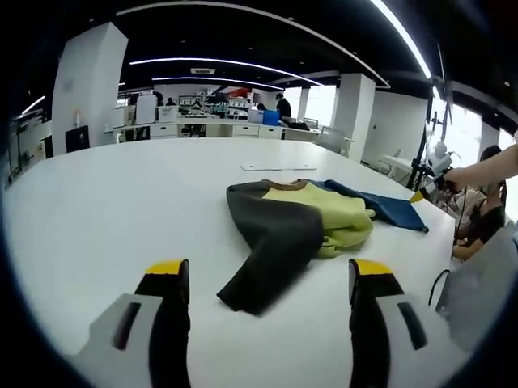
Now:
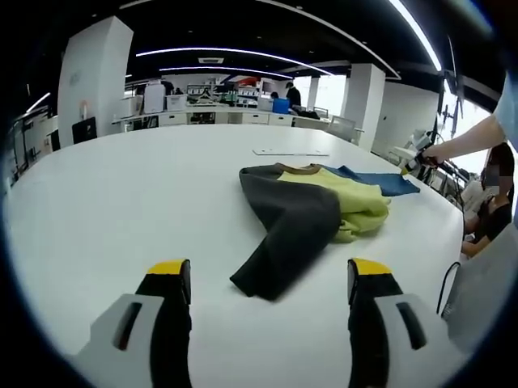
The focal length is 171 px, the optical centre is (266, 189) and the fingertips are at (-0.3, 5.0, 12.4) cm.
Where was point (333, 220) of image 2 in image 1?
[316, 237]
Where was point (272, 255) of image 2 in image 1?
[256, 273]
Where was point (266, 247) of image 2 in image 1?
[251, 265]
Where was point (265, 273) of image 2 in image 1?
[250, 290]
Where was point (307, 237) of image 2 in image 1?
[290, 254]
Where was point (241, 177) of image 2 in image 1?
[228, 195]
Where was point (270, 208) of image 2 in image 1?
[254, 226]
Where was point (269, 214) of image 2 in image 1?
[254, 233]
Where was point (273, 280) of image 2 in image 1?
[258, 296]
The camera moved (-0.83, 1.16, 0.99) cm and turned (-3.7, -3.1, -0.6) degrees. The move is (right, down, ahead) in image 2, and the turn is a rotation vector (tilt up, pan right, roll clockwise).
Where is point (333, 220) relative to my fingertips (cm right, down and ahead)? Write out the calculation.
Match in image 1: (316, 237)
Lens distortion: small
Corrected for the turn = (316, 237) rotated by (3.7, 3.1, 0.6) degrees = (325, 227)
Shift in x = 325 − 333 = -8 px, too small to triangulate
Depth ≈ 19.9 cm
Right of the camera ≈ 8.3 cm
Down from the camera ≈ 3.8 cm
Offset = (right, down, depth) − fingertips = (8.3, 3.8, 19.9) − (-0.3, 5.0, 12.4) = (8.6, -1.2, 7.5) cm
Between the fingers? no
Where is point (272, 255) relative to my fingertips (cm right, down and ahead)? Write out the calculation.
Match in image 1: (256, 273)
Lens distortion: small
Corrected for the turn = (256, 273) rotated by (3.7, 3.1, 0.6) degrees = (265, 260)
Shift in x = 265 − 272 = -7 px, too small to triangulate
Depth ≈ 15.9 cm
Right of the camera ≈ 0.5 cm
Down from the camera ≈ 6.5 cm
Offset = (right, down, depth) − fingertips = (0.5, 6.5, 15.9) − (-0.3, 5.0, 12.4) = (0.8, 1.5, 3.5) cm
Between the fingers? no
